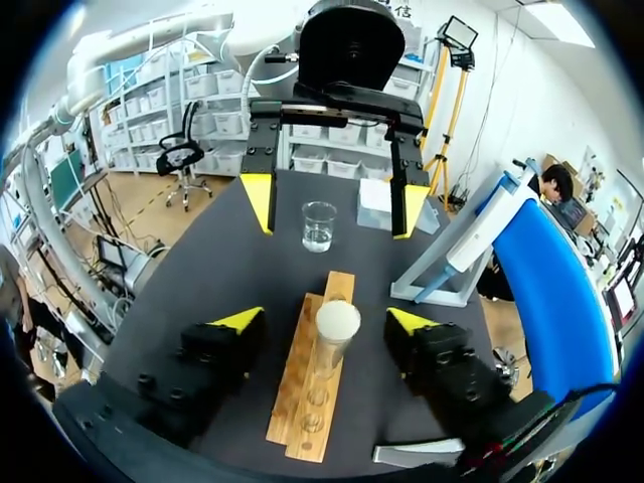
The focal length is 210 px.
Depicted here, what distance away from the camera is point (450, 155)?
1970mm

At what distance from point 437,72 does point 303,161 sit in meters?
1.435

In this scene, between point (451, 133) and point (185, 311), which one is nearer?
point (185, 311)

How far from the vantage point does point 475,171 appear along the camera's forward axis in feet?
6.583

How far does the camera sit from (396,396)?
223mm

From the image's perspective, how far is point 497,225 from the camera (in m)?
0.159

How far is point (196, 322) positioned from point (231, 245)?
185 mm

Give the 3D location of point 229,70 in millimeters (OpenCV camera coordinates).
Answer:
(-844, -1437, 1306)

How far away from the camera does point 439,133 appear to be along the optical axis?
181.7cm

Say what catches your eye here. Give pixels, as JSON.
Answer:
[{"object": "test tube", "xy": [333, 337]}]

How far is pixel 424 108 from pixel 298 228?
5.417 feet

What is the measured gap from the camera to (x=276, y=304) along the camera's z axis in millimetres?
330

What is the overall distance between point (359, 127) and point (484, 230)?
1.618m

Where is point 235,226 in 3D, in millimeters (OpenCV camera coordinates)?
(-209, -18, 463)

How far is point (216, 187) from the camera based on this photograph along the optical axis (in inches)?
78.15

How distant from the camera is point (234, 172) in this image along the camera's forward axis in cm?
197.9

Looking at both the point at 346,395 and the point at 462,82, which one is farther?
the point at 462,82

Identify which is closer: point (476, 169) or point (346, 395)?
point (346, 395)
